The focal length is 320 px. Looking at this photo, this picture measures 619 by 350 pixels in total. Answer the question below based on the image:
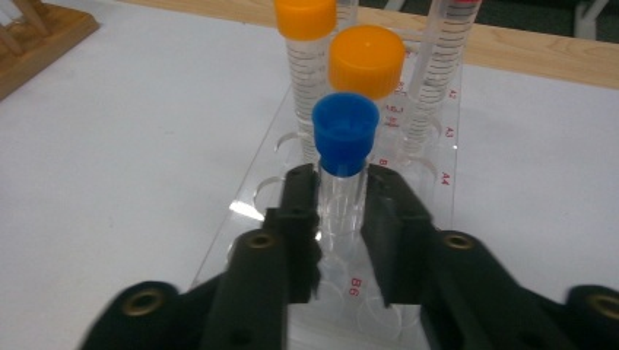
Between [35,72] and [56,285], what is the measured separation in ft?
0.71

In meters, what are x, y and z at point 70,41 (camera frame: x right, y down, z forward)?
(-0.231, -0.129, 0.305)

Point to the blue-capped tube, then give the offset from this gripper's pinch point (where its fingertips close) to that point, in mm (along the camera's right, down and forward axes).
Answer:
[343, 156], offset (-1, -11, -39)

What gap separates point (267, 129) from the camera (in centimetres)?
23.5

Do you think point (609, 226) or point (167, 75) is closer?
point (609, 226)

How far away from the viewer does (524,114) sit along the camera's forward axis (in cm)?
23.0

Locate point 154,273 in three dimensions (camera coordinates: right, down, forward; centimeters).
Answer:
(-8.8, 5.6, 17.9)

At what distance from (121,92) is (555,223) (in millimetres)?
329

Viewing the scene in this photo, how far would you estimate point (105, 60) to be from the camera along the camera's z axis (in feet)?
0.97

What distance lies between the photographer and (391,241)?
7.8 cm

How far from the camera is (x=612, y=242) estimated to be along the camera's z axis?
0.571 ft

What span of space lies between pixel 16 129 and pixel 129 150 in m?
0.10

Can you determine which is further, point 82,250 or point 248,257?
point 82,250

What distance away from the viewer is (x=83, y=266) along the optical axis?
0.18 meters

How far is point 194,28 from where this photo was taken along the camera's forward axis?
0.32 meters

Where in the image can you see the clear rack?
[438, 210]

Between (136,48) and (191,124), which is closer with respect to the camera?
(191,124)

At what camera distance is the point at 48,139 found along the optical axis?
0.795 ft

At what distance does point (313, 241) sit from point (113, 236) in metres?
0.17
